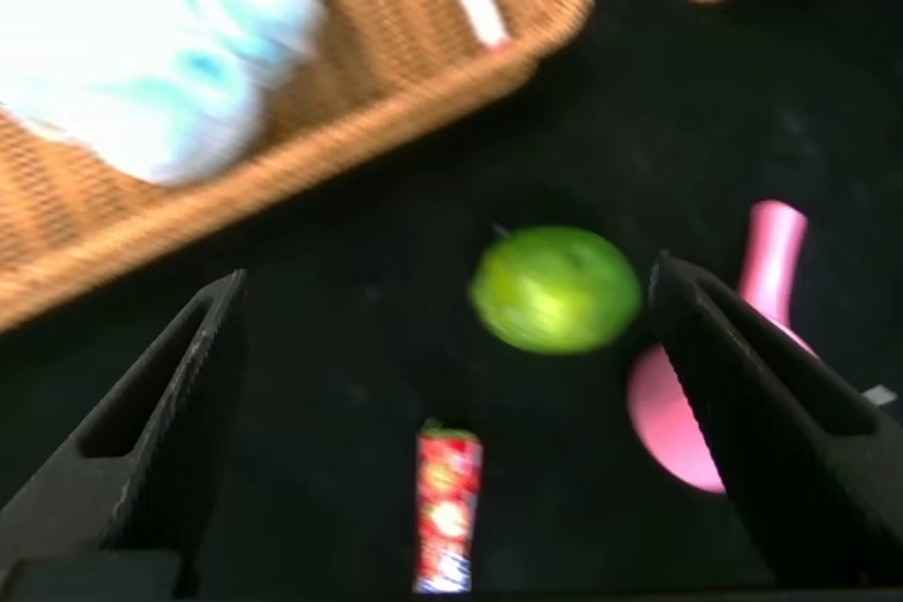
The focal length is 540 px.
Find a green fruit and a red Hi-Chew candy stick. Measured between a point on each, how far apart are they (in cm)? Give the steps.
Green fruit: at (554, 290), depth ≈ 25.2 cm
Red Hi-Chew candy stick: at (448, 448), depth ≈ 29.7 cm
Difference across the image ≈ 9.8 cm
Depth difference = 29.7 - 25.2 = 4.5 cm
Distance = sqrt(difference across the image^2 + depth difference^2) = sqrt(9.8^2 + 4.5^2) = 10.8 cm
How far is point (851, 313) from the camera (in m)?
0.33
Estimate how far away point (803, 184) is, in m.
0.32
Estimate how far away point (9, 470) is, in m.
0.29
